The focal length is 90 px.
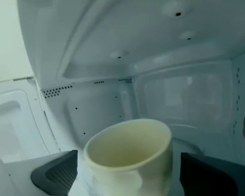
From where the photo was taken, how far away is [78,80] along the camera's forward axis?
0.635 feet

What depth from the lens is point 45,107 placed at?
147 millimetres

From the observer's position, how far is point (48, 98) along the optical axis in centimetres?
15.2

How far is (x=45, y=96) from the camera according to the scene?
0.487ft

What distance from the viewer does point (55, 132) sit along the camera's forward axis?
153mm

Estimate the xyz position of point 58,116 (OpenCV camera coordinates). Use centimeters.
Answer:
(-12.9, 3.4, 16.2)

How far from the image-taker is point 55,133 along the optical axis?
0.501 ft

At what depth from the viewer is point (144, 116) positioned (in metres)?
0.31

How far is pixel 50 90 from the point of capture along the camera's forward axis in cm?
15.7
